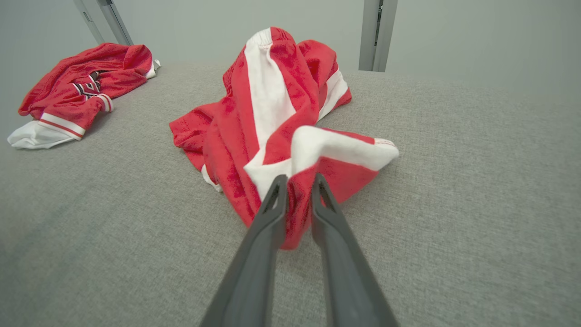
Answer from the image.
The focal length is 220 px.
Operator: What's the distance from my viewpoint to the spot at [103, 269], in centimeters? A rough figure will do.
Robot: About 16 centimeters.
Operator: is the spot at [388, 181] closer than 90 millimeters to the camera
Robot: No.
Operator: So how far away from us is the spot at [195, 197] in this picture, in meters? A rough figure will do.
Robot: About 0.19 meters.
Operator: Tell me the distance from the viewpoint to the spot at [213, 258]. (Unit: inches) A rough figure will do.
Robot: About 6 inches.
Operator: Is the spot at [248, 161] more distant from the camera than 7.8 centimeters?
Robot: Yes.
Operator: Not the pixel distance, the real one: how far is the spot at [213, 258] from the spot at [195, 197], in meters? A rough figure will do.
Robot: About 0.06 meters.
